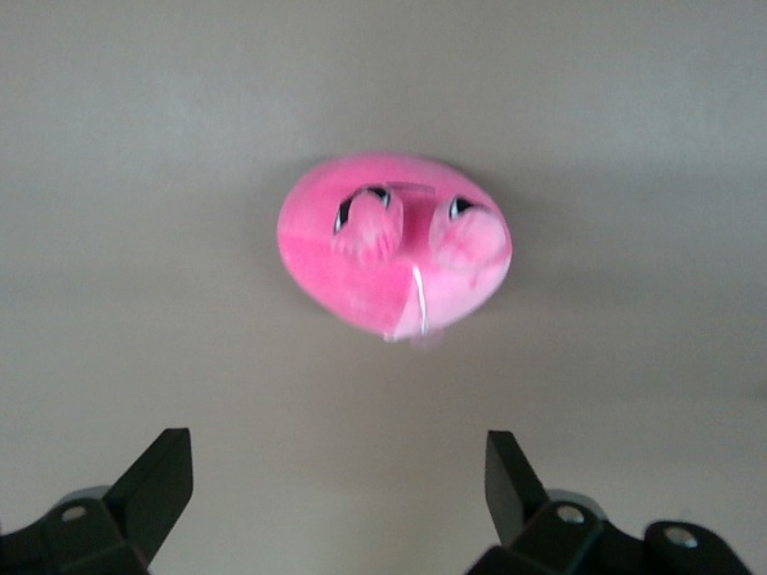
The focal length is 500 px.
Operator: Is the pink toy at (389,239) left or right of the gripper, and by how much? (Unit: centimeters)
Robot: Right by 2.2 cm
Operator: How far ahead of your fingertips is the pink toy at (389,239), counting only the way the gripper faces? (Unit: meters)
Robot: 0.137 m
